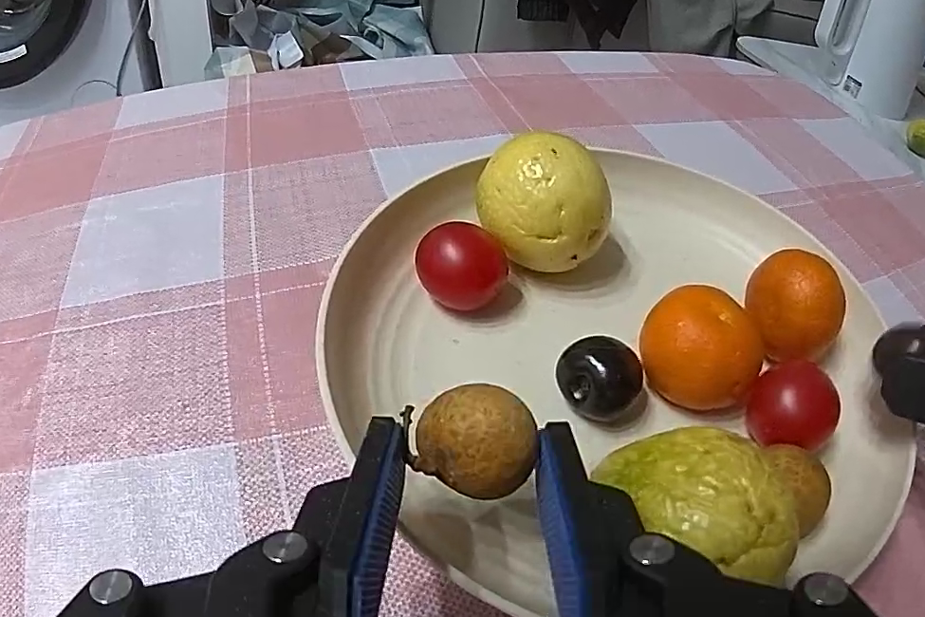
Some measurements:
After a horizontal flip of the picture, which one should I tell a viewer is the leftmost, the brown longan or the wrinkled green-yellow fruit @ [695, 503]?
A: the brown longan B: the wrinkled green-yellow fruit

B

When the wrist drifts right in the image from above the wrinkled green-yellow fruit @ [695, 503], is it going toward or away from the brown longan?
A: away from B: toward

A

